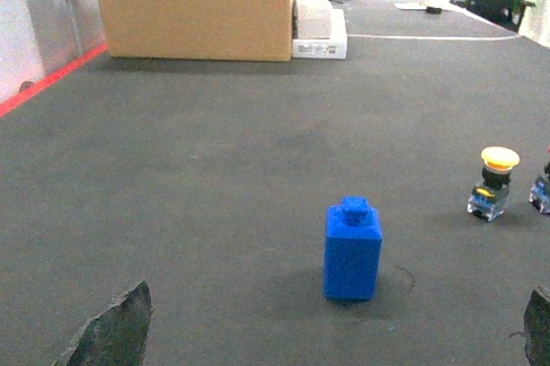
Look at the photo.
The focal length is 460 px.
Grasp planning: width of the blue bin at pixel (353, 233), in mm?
About 46 millimetres, judging by the image.
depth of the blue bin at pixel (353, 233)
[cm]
Estimated at 38 centimetres.
